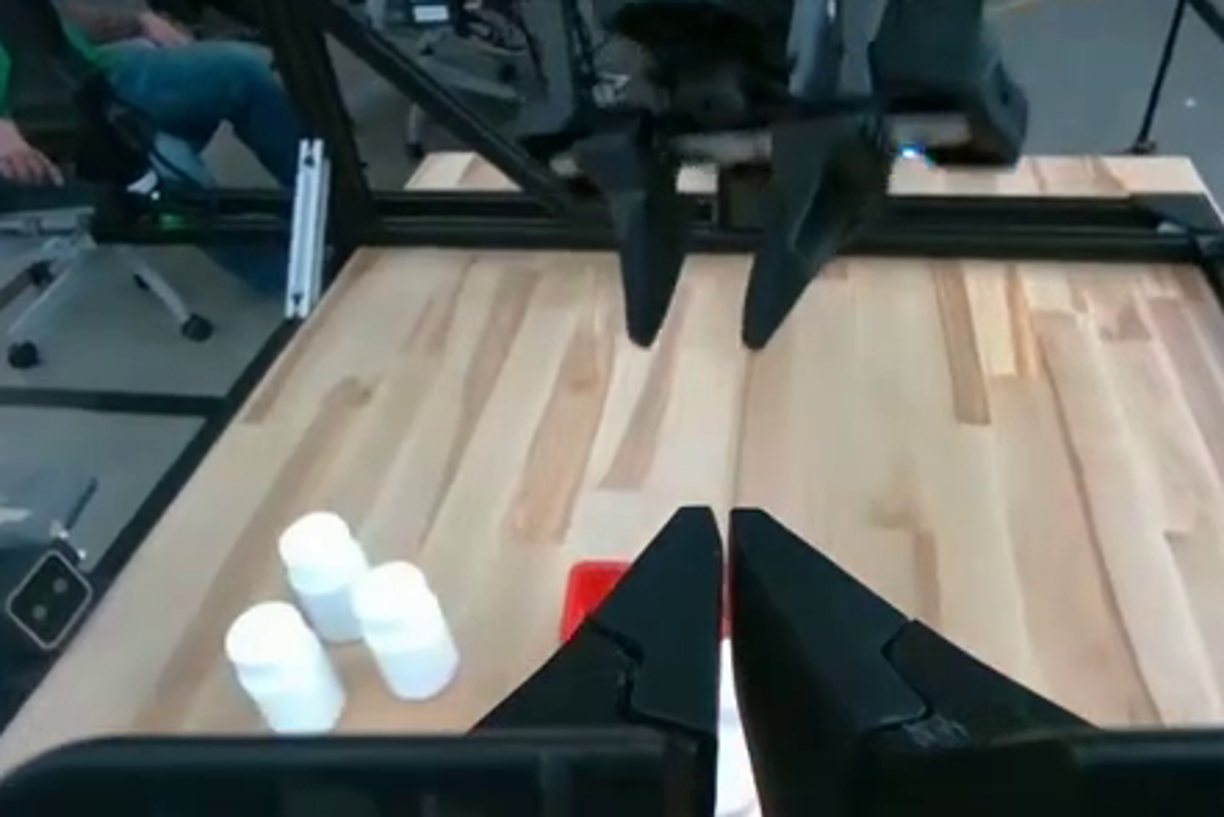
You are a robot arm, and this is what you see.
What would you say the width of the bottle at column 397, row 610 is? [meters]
Approx. 0.037 m
